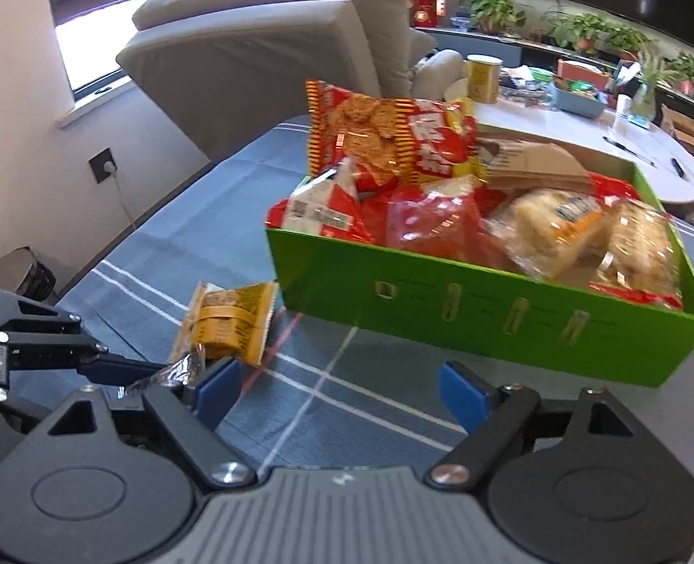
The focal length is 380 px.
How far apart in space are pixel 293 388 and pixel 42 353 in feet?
0.472

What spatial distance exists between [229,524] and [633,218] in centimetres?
23.8

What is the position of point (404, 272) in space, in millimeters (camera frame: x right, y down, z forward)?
(30, -5, 193)

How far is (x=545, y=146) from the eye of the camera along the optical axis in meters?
0.210

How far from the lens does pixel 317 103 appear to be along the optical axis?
0.819ft

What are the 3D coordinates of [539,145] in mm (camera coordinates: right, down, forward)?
(126, -89, 211)

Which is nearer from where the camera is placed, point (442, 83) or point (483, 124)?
point (483, 124)

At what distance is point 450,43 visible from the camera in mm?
1883

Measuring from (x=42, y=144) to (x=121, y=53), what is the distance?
388 millimetres

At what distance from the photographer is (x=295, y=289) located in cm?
23.4

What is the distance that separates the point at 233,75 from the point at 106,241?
2.487 ft

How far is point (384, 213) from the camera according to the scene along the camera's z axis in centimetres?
23.2

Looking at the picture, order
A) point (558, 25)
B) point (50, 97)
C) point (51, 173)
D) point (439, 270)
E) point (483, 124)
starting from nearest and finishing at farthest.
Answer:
point (439, 270) < point (483, 124) < point (50, 97) < point (51, 173) < point (558, 25)

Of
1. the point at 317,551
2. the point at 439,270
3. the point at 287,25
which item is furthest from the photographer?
the point at 287,25

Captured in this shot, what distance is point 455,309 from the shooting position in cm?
19.7

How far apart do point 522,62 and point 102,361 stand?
2417mm

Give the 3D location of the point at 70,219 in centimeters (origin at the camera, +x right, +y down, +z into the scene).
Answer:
(-80.6, -18.0, 86.5)

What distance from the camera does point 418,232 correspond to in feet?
0.681

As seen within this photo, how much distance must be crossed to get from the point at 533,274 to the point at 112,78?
127.1 cm

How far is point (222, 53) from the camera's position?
514 millimetres

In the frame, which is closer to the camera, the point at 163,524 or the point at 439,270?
the point at 163,524

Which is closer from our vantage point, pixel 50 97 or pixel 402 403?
pixel 402 403

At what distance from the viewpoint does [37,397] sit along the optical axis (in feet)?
0.643
